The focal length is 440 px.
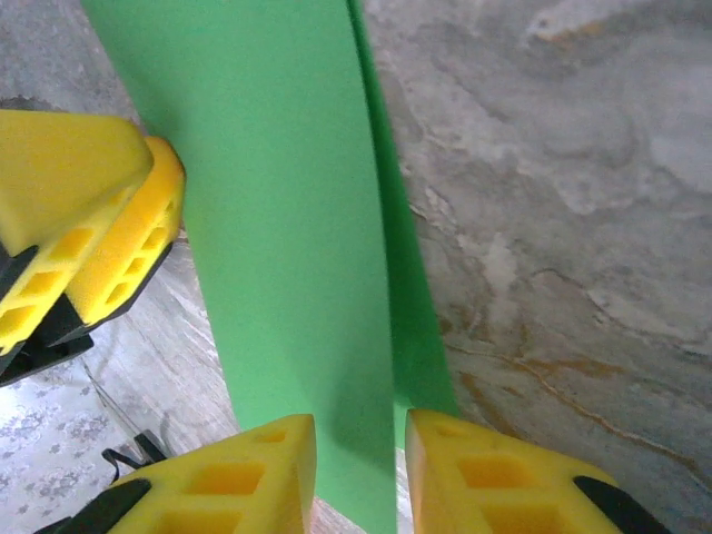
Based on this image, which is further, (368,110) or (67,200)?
(67,200)

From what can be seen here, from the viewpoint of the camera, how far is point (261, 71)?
0.089 meters

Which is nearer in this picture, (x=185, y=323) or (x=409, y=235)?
(x=409, y=235)

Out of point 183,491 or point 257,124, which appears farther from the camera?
point 257,124

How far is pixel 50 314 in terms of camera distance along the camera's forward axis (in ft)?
0.456

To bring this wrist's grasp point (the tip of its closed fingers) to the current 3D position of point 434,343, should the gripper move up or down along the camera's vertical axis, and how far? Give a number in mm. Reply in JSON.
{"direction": "up", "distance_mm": 20}

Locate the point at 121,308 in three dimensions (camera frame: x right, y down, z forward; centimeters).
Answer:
(-8.7, 1.5, 16.0)

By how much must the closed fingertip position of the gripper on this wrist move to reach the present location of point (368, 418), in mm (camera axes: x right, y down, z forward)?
(2, 3, 17)

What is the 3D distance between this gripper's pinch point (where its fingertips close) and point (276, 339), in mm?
47

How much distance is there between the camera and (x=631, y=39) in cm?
4.6

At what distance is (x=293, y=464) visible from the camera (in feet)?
0.224

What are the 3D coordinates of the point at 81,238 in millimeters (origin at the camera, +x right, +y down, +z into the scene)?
(-70, -7, 109)

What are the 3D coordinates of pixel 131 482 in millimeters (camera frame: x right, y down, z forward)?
(-33, 32, 63)

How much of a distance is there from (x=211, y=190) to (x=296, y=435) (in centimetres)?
7.6

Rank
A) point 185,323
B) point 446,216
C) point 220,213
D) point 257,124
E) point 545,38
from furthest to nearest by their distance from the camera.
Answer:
point 185,323, point 220,213, point 257,124, point 446,216, point 545,38

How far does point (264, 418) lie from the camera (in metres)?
0.160

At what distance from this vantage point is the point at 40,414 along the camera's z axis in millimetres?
599

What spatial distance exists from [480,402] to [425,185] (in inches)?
1.74

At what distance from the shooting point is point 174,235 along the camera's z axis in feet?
0.507

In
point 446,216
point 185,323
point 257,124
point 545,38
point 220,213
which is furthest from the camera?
point 185,323

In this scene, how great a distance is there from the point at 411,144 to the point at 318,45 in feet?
0.081

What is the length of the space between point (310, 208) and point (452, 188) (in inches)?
1.44

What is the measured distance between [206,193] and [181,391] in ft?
0.578

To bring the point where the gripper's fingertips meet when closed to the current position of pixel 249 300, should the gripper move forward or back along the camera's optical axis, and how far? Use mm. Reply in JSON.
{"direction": "forward", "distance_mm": 40}

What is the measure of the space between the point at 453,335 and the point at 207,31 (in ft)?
0.277

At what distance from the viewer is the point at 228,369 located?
6.67 inches

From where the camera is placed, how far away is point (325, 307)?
10.6 cm
